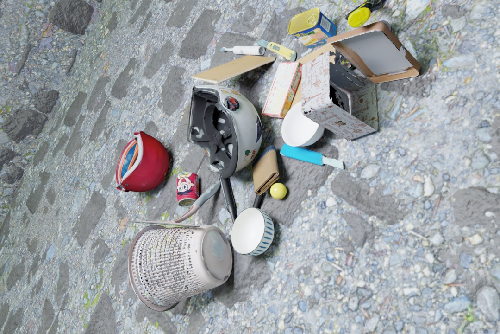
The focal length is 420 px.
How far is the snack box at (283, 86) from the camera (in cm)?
115.3
